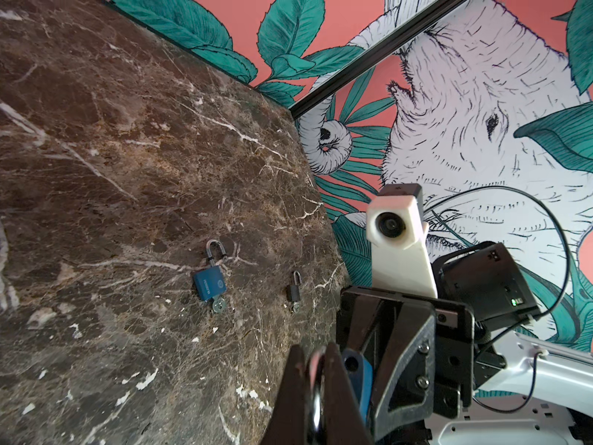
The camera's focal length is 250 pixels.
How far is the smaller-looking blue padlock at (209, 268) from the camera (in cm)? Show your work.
True span ≈ 8.3 cm
Opposite edges: (209, 240), (209, 300)
Span in the image = 300 - 240 = 60 px
Distance from the camera = focal length × true span / span in the image = 250 × 8.3 / 60 = 34.6 cm
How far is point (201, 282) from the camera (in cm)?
31.5
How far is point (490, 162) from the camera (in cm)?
63.2
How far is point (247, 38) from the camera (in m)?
0.543
